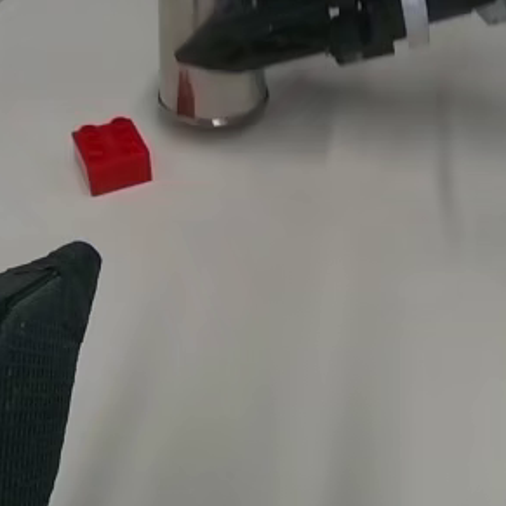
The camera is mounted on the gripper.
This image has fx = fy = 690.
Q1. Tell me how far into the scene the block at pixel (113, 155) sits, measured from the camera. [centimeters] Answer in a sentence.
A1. From the lens, the block at pixel (113, 155) is about 33.8 cm away.

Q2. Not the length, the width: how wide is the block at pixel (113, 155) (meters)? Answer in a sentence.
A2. In reality, the block at pixel (113, 155) is 0.033 m wide.

